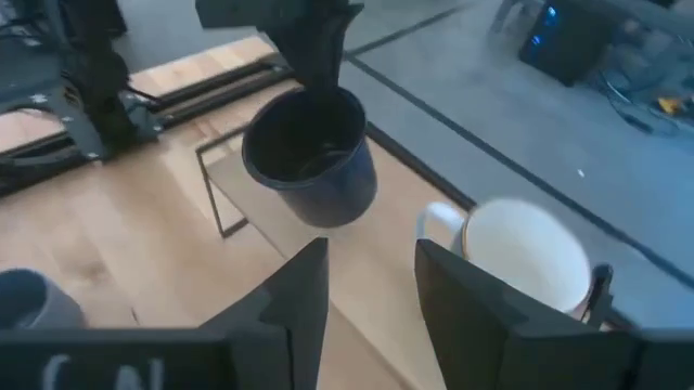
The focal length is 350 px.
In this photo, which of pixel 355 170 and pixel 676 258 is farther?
pixel 676 258

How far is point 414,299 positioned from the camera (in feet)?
1.14

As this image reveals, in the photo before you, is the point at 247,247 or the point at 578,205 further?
the point at 578,205

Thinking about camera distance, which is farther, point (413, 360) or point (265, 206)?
point (265, 206)

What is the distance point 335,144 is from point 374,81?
6.743ft

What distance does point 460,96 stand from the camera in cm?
229.0

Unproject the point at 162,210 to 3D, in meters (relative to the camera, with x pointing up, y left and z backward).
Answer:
(-0.022, 0.283, -0.540)

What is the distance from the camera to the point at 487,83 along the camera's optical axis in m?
2.43

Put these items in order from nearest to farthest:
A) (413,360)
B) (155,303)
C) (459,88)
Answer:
1. (413,360)
2. (155,303)
3. (459,88)

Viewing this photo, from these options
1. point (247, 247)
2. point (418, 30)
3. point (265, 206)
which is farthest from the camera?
point (418, 30)

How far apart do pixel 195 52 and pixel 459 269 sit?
96.88 inches

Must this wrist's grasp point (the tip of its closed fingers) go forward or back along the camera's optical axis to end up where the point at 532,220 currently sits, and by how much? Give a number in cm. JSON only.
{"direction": "forward", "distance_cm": 16.1}

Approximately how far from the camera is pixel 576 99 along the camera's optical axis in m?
2.47

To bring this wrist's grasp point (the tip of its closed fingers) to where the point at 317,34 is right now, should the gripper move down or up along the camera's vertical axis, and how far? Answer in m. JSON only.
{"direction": "up", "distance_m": 0.138}

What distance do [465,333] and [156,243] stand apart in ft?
1.73

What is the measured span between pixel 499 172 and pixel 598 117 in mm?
1073

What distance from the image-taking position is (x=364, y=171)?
0.29 meters

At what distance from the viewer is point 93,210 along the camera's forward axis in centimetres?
52.6

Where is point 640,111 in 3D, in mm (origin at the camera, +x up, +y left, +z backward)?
(604, -2081, -2475)

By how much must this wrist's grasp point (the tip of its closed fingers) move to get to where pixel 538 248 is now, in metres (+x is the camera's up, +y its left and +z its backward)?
(-0.020, -0.129, -0.147)

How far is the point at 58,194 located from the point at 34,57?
1789mm

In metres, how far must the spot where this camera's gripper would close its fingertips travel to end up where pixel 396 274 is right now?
0.26

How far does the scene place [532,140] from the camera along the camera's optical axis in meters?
2.11

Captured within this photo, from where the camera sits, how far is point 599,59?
2.57 metres

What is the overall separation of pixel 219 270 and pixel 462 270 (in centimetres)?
46.7

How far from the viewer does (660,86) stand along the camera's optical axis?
262.7 cm

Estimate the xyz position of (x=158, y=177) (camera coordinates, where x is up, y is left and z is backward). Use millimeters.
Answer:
(32, 308, -579)
